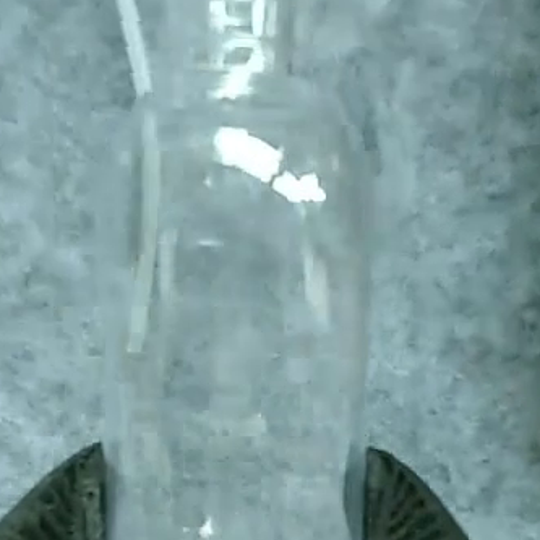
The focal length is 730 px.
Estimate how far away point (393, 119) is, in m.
0.146
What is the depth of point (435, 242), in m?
0.149
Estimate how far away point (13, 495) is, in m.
0.148
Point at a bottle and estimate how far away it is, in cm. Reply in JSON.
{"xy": [232, 271], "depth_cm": 13.1}
